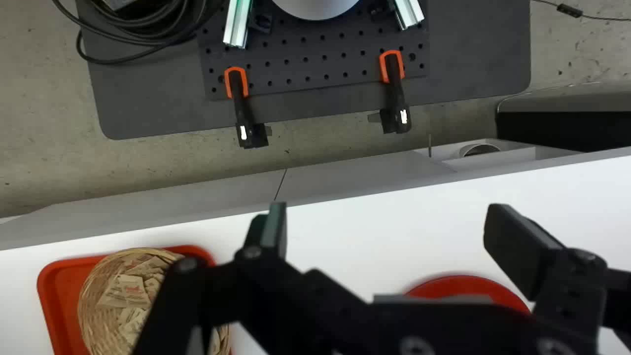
what depth is the round-cornered dark table seen at x=143, y=105 at
A. 32.4 in
B. 22.7 in
Answer: B. 22.7 in
Need depth of pixel x=158, y=321 from the camera.
A. 3.4 in
B. 5.8 in
Answer: A. 3.4 in
Which of pixel x=61, y=189 and pixel x=116, y=308 is at the front, depth-wise?
A. pixel x=116, y=308
B. pixel x=61, y=189
Answer: A. pixel x=116, y=308
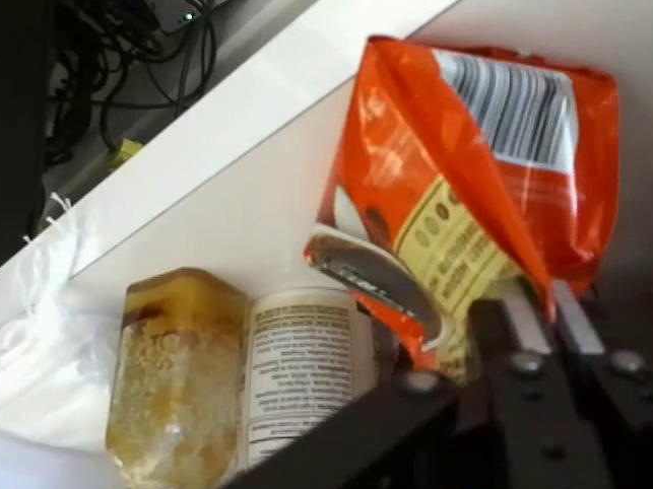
what depth is the packet seen at x=553, y=180 at
A. 55.0 in
B. 26.9 in
C. 6.4 in
D. 13.1 in
Answer: C. 6.4 in
Need depth of the white-labelled container seen at x=299, y=360 from the camera.
A. 25.0 in
B. 2.6 in
C. 5.5 in
D. 11.7 in
Answer: D. 11.7 in
Which of the white bag seen at x=46, y=370 and pixel x=60, y=116 is at the front, depth-wise?
A. the white bag seen at x=46, y=370
B. pixel x=60, y=116
Answer: A. the white bag seen at x=46, y=370
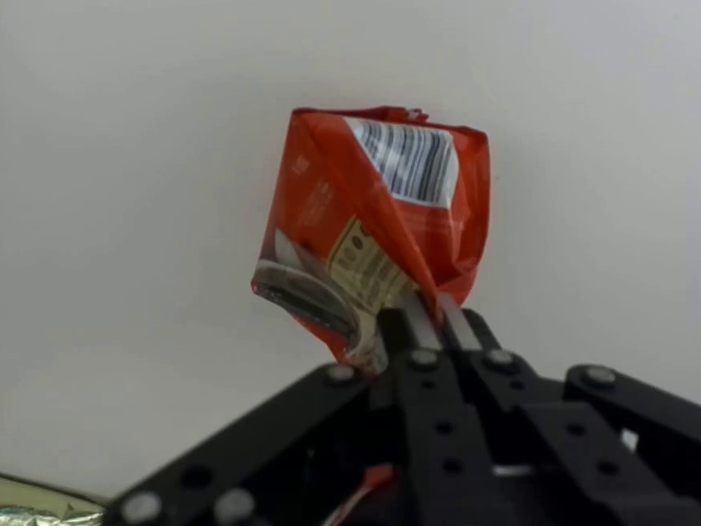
what depth is the counter seen at x=106, y=182 at
A. 10.5 in
B. 17.0 in
C. 6.4 in
D. 3.9 in
Answer: A. 10.5 in
Need depth of pixel x=46, y=329 from the camera.
A. 12.7 in
B. 3.1 in
C. 1.5 in
D. 6.3 in
Answer: A. 12.7 in
Which of pixel x=543, y=253 and pixel x=130, y=353 is at the front, depth-wise?
A. pixel x=543, y=253
B. pixel x=130, y=353
Answer: A. pixel x=543, y=253
